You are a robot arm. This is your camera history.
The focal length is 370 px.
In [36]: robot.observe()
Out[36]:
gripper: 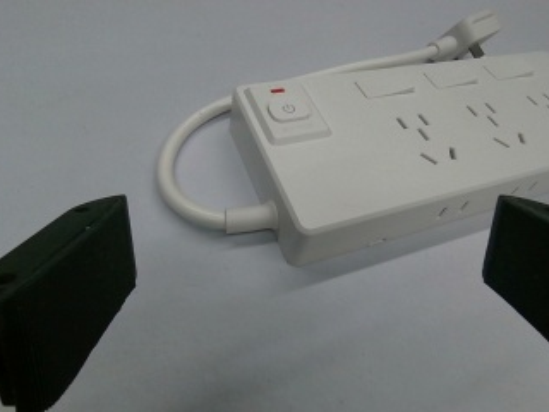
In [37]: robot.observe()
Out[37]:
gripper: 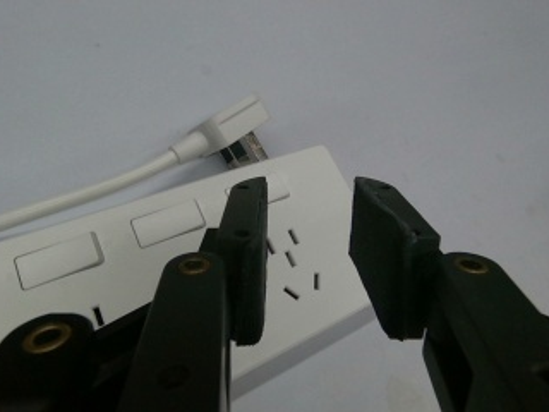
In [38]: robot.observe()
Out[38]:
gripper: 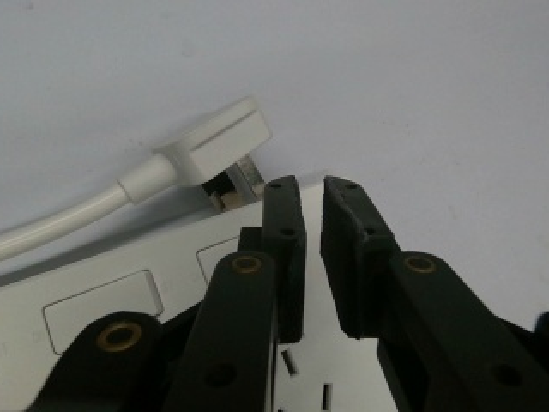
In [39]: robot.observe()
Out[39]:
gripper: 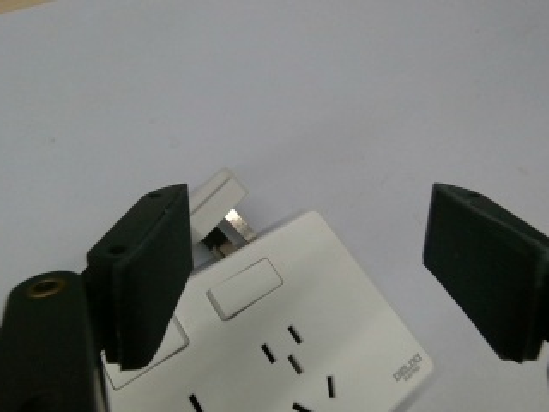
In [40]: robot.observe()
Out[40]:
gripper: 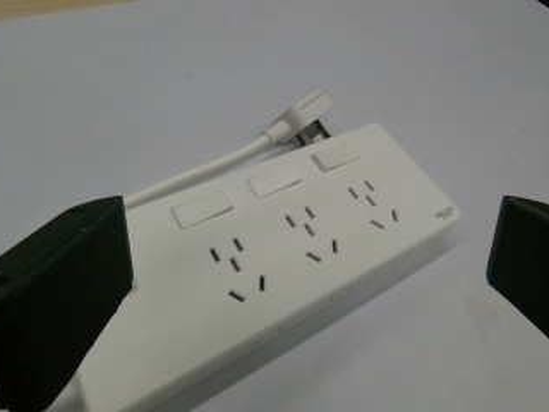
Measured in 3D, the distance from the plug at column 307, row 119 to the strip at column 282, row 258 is 9.5 centimeters.
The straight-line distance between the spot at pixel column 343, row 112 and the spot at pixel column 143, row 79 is 15.2 centimeters.
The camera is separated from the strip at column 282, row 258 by 18.7 centimeters.
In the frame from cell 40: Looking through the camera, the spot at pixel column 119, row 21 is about 30.8 centimeters away.
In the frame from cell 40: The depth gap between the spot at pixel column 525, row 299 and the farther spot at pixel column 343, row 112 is 20.7 centimeters.
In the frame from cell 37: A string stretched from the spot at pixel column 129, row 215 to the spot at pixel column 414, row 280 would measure 12.4 centimeters.
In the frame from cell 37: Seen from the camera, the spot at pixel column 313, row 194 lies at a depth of 18.7 centimeters.
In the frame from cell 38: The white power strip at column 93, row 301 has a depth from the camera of 10.6 centimeters.
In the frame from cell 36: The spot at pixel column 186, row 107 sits 19.9 centimeters from the camera.
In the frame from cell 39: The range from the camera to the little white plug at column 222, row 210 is 16.2 centimeters.
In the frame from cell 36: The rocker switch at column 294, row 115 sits 16.4 centimeters from the camera.
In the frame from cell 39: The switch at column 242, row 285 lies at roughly 15.4 centimeters from the camera.
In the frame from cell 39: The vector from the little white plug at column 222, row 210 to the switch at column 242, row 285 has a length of 3.3 centimeters.
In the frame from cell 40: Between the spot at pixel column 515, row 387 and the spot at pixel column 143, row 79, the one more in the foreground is the spot at pixel column 515, row 387.
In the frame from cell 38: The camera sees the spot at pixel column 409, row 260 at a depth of 7.4 centimeters.
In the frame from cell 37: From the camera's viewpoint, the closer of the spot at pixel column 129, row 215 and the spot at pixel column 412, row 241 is the spot at pixel column 412, row 241.
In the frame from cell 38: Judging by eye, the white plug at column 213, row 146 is 11.9 centimeters from the camera.
